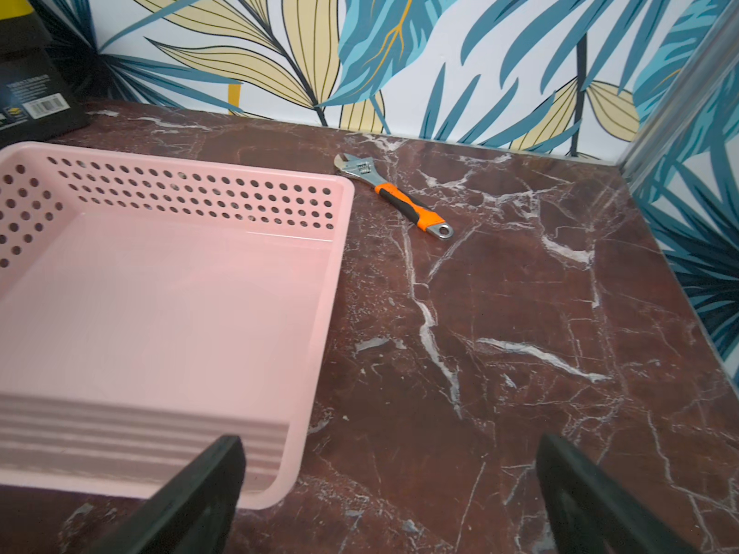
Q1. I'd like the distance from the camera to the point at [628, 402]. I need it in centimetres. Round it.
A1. Approx. 28 centimetres

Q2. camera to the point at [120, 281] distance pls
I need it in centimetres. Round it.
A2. Approx. 34 centimetres

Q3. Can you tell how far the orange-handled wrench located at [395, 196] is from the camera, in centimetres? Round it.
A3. Approx. 41 centimetres

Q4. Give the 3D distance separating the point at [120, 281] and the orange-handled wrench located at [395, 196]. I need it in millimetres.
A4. Approx. 314 millimetres

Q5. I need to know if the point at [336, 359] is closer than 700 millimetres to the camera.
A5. Yes

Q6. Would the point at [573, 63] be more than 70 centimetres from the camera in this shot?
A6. No

